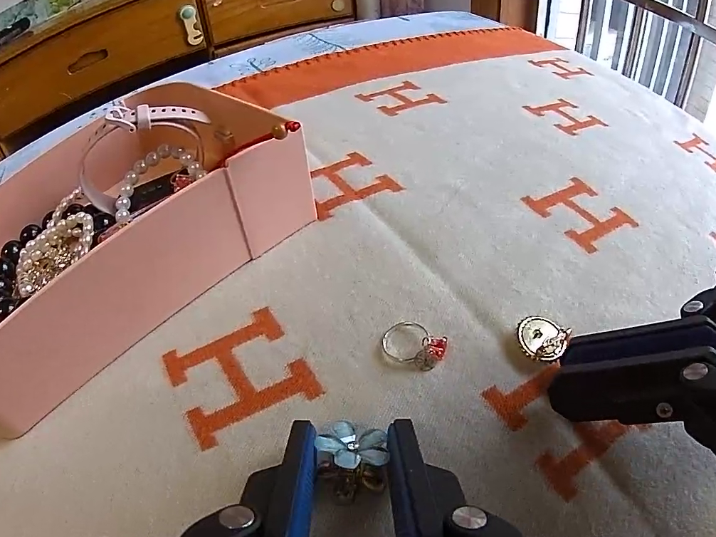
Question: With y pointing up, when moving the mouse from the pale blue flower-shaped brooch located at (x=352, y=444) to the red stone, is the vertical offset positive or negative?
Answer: Positive.

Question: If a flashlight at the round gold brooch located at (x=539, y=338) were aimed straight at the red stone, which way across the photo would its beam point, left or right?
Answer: Left.

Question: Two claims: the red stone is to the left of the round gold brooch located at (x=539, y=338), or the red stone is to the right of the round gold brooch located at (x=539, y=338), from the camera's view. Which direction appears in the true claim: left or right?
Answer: Left.

